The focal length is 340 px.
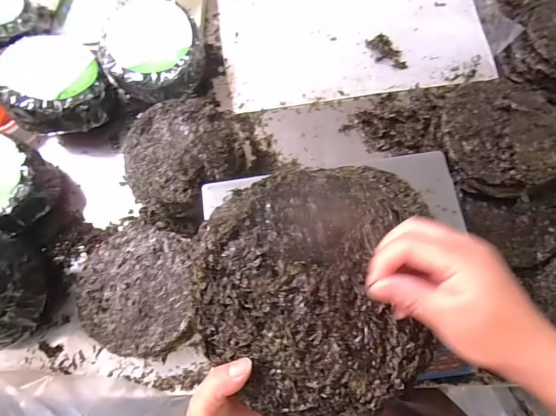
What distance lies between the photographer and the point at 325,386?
243mm

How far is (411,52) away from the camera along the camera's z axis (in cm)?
72.5

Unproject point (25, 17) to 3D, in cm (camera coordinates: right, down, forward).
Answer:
(-49.0, -36.9, 67.0)

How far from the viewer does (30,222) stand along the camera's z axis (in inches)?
24.56

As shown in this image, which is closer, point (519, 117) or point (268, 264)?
point (268, 264)

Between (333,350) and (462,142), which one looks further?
(462,142)

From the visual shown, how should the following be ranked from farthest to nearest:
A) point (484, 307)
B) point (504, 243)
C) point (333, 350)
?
point (504, 243) → point (333, 350) → point (484, 307)

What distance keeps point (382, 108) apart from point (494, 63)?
9.84 inches

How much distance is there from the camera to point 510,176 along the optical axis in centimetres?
58.3

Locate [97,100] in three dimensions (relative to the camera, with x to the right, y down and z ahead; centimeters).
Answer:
(-34.1, -20.2, 64.8)

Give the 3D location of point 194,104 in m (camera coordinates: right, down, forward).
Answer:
(-0.152, -0.187, 0.622)

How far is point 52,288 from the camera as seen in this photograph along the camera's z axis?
61.8 centimetres

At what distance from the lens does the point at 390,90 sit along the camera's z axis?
0.708 meters

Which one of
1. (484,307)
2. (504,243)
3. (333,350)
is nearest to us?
(484,307)

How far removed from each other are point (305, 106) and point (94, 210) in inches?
18.91

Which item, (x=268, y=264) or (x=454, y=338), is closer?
(x=454, y=338)

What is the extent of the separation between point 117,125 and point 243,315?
0.601 metres

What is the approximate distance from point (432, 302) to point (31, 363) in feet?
2.227

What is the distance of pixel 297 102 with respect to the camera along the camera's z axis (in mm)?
714

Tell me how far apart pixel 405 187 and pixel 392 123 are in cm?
28.2

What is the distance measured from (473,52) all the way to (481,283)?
0.691 metres

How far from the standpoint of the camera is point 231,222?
0.274 m

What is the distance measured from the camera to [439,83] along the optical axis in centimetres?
71.5
